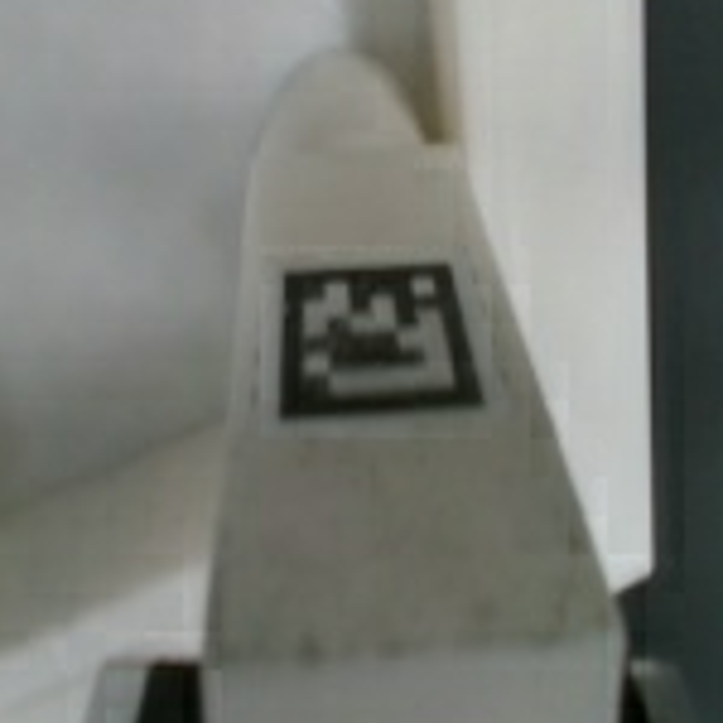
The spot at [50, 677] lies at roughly 13.3 centimetres from the camera.
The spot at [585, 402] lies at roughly 13.2 centimetres from the camera.
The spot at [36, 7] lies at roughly 12.7 centimetres from the camera.
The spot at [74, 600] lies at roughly 13.5 centimetres from the camera.
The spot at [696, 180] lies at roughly 15.0 centimetres from the camera.
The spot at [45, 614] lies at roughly 13.5 centimetres from the camera.
